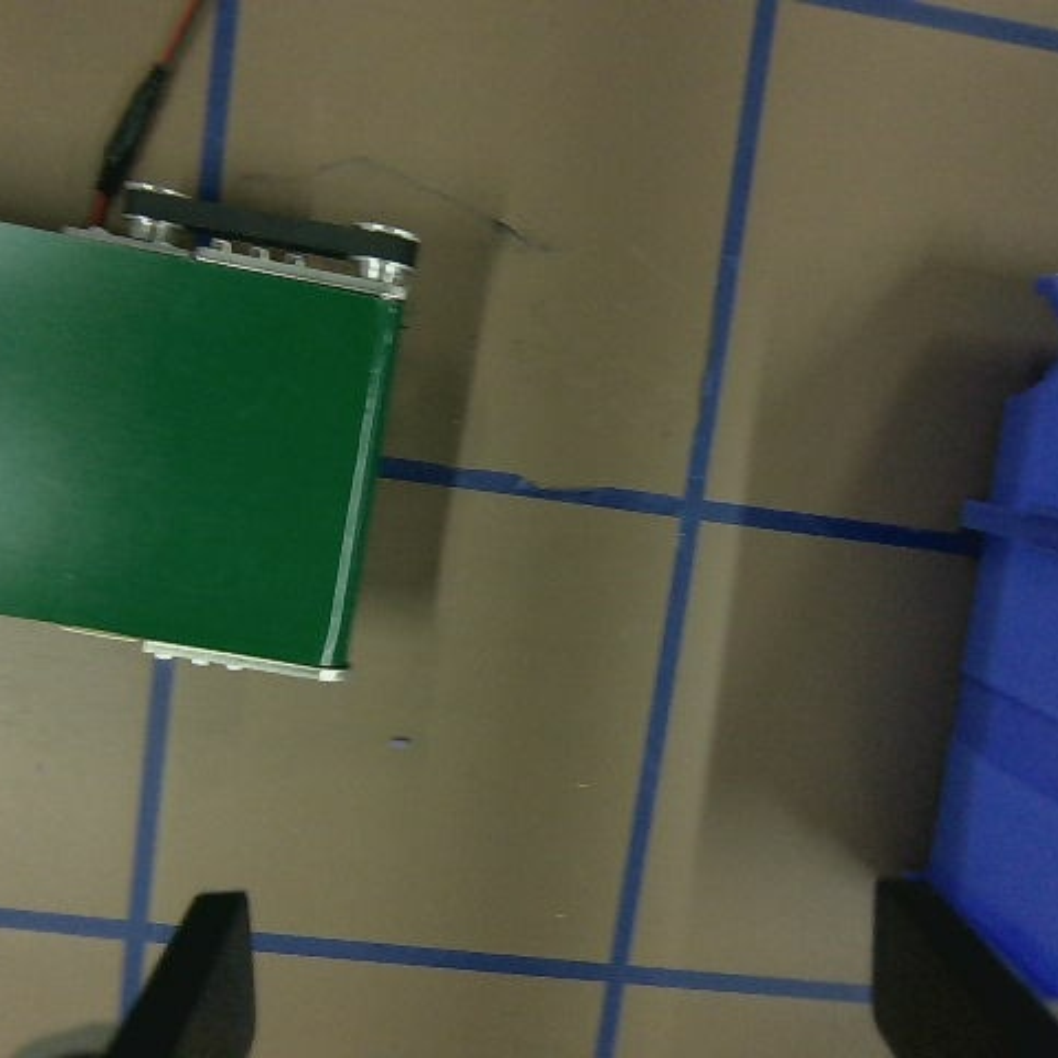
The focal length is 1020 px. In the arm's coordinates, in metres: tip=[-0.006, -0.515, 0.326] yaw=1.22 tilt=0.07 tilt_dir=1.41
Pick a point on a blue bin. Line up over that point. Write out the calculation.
Blue bin: at (1054, 854)
Spot straight below the gripper: (458, 598)
Offset right in the image ≈ 0.240 m
Offset up in the image ≈ -0.101 m
Image right, in the arm's axes = (cos(yaw), sin(yaw)) = (cos(1.22), sin(1.22)) = (0.344, 0.939)
Image up, in the arm's axes = (-sin(yaw), cos(yaw)) = (-0.939, 0.344)
Move = offset right · image right + offset up · image up = 0.240 · (0.344, 0.939) + (-0.101) · (-0.939, 0.344) = (0.177, 0.191) m
Target = tip + move = (-0.006, -0.515) + (0.177, 0.191) = (0.171, -0.324) m
Length of the move = √(0.177² + 0.191²) = 0.260 m
Lined up before the move (within 0.02 m)? 0.260 ≥ 0.02, so no
